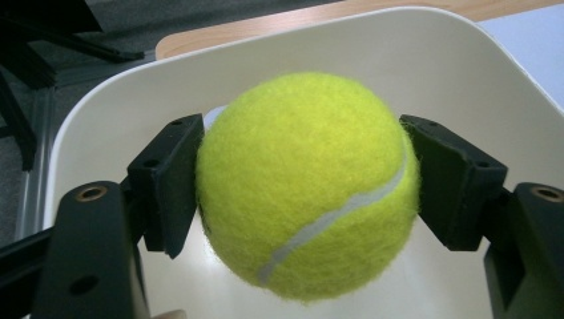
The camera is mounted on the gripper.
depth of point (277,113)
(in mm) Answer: It's 60 mm away.
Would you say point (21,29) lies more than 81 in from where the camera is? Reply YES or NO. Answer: NO
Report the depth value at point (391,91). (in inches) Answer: 6.8 in or so.
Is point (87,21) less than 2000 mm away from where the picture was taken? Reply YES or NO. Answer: YES
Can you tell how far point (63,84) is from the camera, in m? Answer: 1.140 m.
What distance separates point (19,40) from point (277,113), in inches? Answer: Estimated: 54.1 in.
